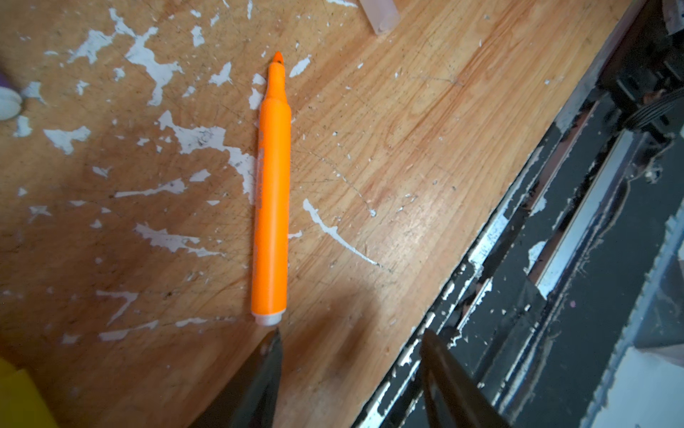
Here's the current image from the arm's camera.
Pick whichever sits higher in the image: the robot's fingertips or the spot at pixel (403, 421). The robot's fingertips
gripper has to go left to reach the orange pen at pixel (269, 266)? Yes
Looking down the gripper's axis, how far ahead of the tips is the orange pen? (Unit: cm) 2.7
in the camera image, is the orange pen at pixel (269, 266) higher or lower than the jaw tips Higher
